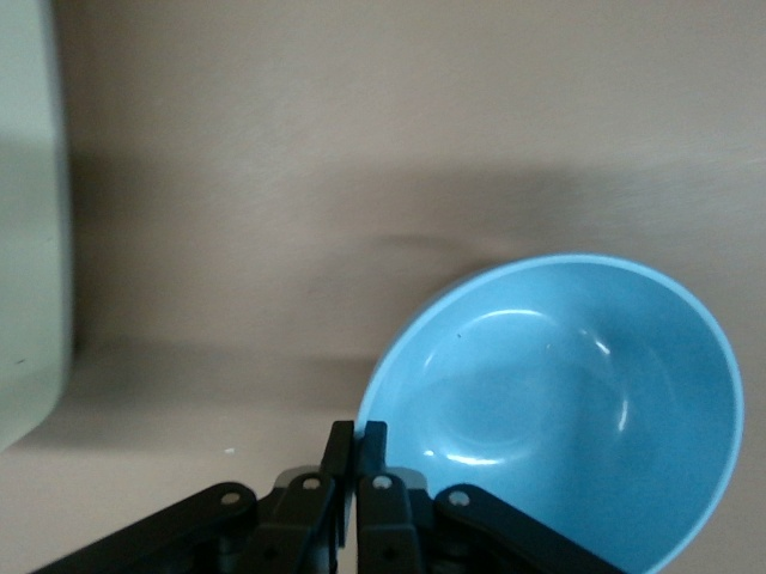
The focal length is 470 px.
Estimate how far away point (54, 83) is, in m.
0.17
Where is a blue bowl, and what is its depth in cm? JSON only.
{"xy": [565, 383], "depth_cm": 19.9}
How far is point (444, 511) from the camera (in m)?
0.11
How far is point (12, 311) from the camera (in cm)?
15.6
